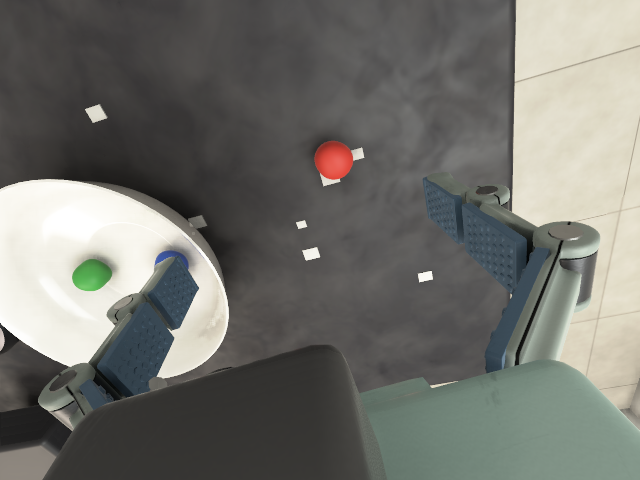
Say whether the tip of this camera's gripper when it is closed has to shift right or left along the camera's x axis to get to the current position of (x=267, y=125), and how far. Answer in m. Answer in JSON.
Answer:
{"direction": "left", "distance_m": 0.029}

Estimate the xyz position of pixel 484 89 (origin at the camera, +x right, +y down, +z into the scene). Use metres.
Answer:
(0.113, -0.104, 0.212)

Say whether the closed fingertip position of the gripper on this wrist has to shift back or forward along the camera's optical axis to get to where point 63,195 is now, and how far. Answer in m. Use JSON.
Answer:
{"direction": "forward", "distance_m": 0.058}

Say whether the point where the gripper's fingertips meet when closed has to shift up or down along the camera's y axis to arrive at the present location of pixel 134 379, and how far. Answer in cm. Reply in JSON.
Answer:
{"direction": "down", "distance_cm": 5.5}

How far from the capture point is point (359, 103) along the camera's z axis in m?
0.217

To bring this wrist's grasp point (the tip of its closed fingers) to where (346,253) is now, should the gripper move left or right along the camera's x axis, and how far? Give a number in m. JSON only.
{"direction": "right", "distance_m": 0.033}

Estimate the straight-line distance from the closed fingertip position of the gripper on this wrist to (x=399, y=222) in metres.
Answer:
0.119

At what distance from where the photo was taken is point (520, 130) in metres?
0.910

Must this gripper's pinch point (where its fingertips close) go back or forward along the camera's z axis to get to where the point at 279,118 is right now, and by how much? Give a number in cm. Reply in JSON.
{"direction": "forward", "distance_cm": 5.0}

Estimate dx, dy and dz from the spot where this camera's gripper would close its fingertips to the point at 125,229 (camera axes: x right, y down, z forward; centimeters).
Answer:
(-15.5, -0.7, 8.7)

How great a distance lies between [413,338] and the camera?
0.329 meters

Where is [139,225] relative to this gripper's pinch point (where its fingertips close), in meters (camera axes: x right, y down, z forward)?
(-0.142, -0.010, 0.085)

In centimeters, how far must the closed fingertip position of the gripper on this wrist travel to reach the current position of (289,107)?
10.4

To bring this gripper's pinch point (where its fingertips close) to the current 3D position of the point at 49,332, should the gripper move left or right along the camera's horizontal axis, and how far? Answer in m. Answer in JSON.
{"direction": "left", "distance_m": 0.229}

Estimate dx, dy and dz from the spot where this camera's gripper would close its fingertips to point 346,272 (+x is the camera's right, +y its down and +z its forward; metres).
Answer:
(0.034, 0.033, 0.116)

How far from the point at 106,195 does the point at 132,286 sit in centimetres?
9.6

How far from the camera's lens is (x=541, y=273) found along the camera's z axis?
83 mm

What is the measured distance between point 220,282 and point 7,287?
0.592 feet

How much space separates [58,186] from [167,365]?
0.570 ft

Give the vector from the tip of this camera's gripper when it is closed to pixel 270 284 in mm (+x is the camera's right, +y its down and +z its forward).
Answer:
(-39, 45, 123)
